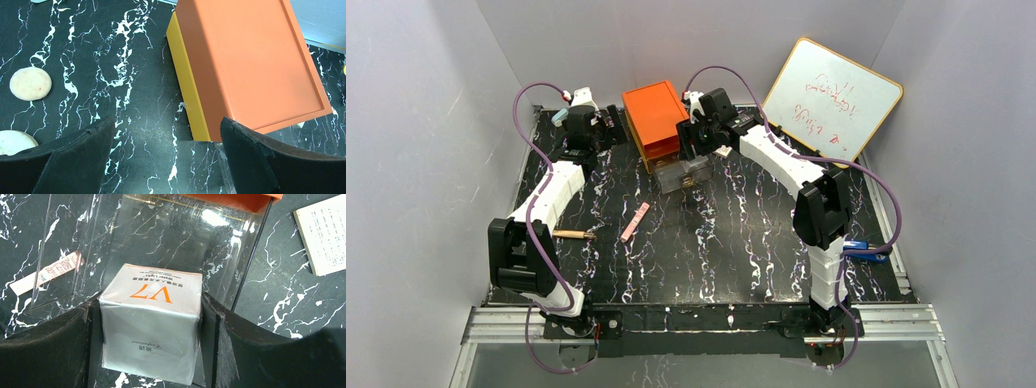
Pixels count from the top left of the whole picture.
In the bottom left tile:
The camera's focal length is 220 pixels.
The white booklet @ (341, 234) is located 22.3 cm from the end effector's fingertips.
